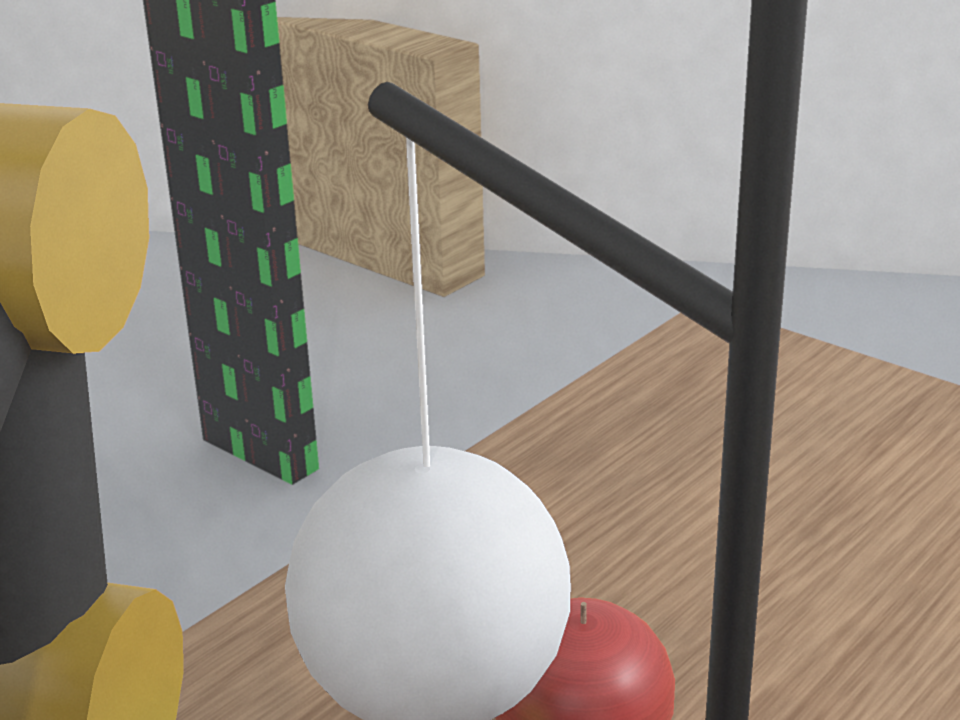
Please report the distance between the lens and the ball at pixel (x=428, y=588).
about 31.1 cm
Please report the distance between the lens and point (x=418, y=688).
about 31.6 cm
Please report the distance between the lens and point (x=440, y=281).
about 279.3 cm
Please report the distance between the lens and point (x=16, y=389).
about 41.9 cm
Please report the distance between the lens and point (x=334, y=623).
about 31.7 cm
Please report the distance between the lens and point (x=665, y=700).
about 63.8 cm
